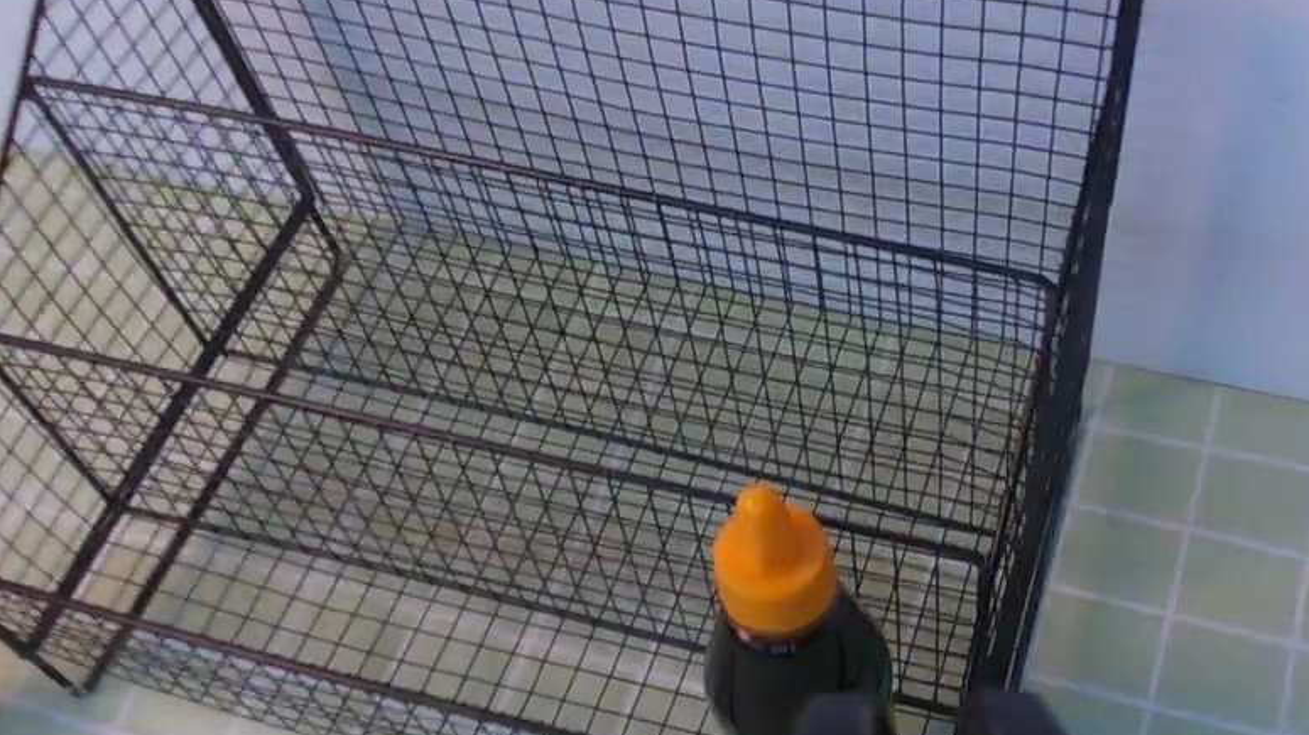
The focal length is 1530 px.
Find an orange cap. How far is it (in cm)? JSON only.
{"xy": [772, 544], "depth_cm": 40.4}
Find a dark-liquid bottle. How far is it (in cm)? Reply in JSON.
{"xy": [794, 641], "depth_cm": 43.0}
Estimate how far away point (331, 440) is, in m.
0.640
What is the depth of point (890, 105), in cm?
59.2
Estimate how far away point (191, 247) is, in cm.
69.5
